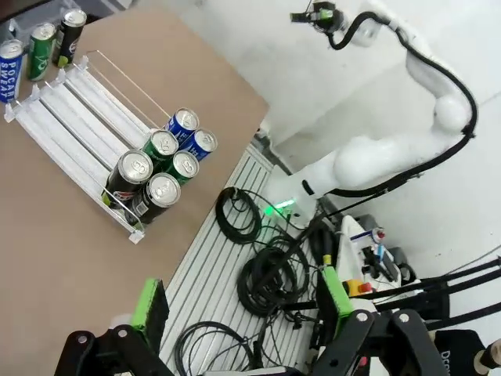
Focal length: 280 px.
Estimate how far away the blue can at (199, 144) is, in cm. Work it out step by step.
Physical size ≈ 4.8 cm
Edges: (190, 135), (208, 153)
Apparent size = sqrt((208 - 190)^2 + (153 - 135)^2) = 25 px
Distance = focal length * physical size / apparent size = 280 * 4.8 / 25 = 53.8 cm
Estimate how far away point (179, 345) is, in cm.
60.7
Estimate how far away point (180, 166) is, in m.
0.476
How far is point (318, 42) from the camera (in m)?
1.584
